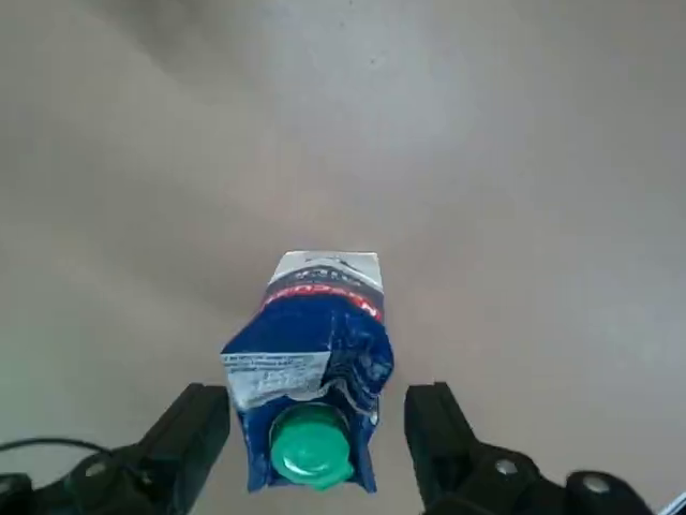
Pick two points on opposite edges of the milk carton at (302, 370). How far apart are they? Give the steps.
Physical span ≈ 5.7 cm
Opposite edges: (226, 370), (390, 372)
Span in pixels = √((390 − 226)² + (372 − 370)²) = 164 px
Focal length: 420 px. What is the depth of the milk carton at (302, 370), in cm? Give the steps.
Distance from the camera = focal length × physical span / span in pixels = 420 × 5.7 / 164 = 14.6 cm
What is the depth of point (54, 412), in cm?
35.7
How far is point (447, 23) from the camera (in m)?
0.308
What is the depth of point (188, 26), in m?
0.306
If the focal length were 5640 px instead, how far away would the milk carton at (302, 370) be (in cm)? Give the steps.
Distance from the camera = focal length × physical span / span in pixels = 5640 × 5.7 / 164 = 196.0 cm
